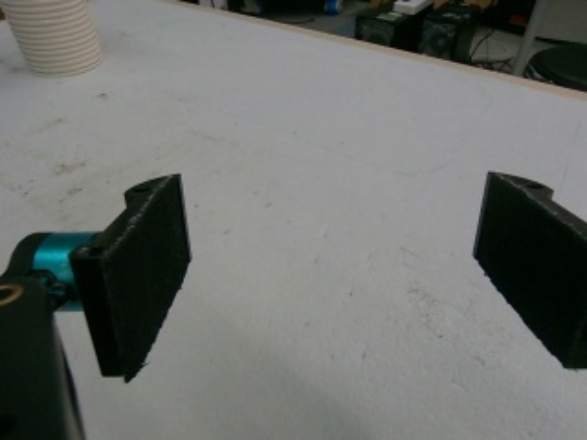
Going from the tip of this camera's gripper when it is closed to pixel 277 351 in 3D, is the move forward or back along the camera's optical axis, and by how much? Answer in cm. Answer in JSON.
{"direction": "forward", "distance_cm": 6.2}

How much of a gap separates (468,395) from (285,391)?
7.4cm

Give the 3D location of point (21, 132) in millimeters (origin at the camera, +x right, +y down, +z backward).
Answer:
(-214, -68, -315)

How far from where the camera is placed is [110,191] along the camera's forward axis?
25.8 cm

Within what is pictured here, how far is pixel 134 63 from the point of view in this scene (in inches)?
16.47

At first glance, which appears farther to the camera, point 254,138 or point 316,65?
point 316,65

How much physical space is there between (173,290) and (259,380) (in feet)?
0.269

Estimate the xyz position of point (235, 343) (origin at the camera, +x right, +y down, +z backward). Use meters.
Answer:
(-0.026, 0.055, -0.177)

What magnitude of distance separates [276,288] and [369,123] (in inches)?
7.04

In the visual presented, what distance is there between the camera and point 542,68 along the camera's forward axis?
96.2cm

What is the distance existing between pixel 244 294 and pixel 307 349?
4.2cm

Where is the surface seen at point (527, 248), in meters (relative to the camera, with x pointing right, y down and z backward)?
(0.055, 0.007, -0.092)

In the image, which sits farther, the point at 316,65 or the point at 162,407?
the point at 316,65

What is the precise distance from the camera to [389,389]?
0.161m

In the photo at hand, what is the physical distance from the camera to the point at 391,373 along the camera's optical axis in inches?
6.55

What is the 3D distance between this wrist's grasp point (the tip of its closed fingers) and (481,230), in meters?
0.044

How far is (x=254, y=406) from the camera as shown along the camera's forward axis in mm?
157

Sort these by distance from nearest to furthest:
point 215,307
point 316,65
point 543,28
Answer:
point 215,307 → point 316,65 → point 543,28

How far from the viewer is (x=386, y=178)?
0.266 metres

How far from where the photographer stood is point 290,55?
1.414 feet

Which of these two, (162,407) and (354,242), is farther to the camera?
(354,242)

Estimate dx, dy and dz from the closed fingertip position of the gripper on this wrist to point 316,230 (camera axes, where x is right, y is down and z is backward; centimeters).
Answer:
(0.2, -0.1, -11.8)

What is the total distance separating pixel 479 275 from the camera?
20.4cm

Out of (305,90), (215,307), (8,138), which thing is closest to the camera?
(215,307)

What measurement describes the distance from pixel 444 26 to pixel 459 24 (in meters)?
0.054

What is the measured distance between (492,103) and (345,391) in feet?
0.968

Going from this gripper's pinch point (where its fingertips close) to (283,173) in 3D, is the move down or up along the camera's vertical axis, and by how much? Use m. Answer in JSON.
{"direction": "up", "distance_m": 0.038}
